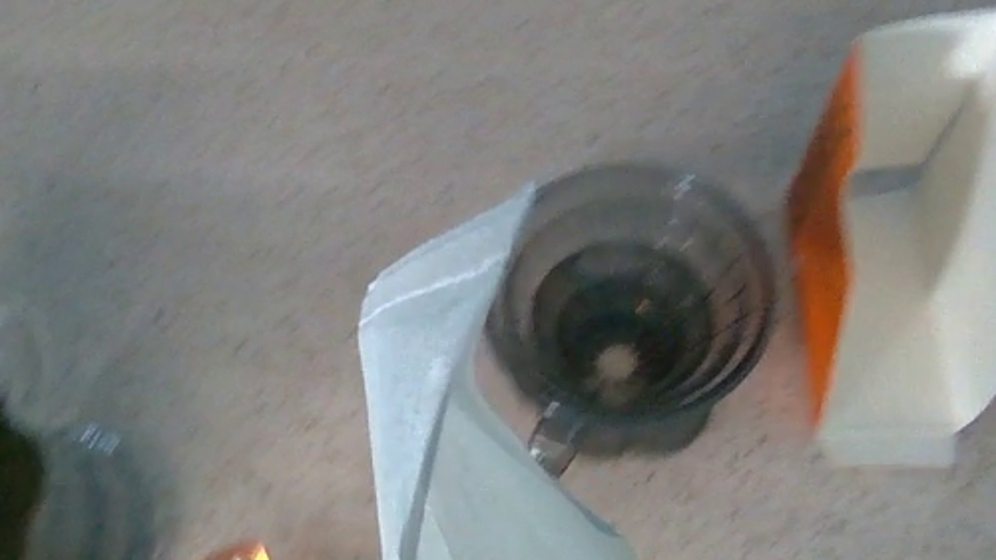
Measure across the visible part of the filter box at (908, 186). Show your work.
Physical size ~ 17.1 cm
Edges: (908, 20), (908, 467)
Size in pixels = 467 - 20 = 447 px
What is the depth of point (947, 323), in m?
0.321
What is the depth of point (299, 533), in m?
0.368
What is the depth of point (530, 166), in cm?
40.5
